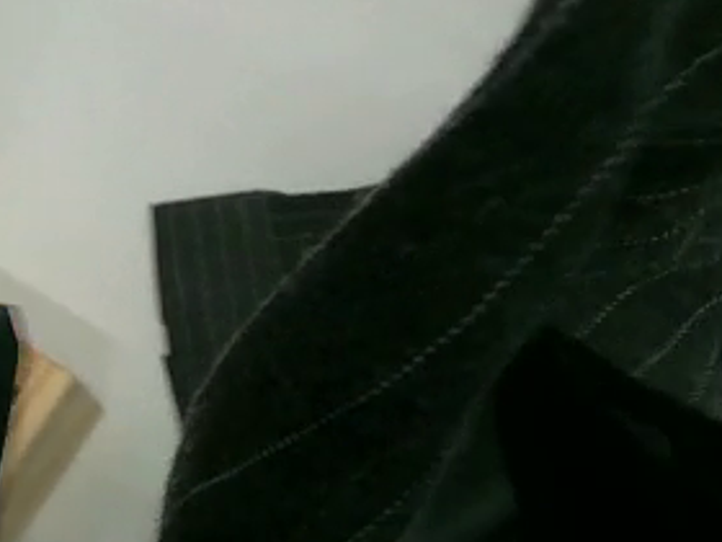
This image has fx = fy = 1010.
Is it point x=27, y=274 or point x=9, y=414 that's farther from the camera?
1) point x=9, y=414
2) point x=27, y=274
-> 2
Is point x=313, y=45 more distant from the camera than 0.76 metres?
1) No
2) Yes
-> 1
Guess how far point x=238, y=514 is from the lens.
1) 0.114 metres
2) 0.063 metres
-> 1
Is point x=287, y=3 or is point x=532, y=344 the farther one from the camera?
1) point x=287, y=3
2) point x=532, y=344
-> 1
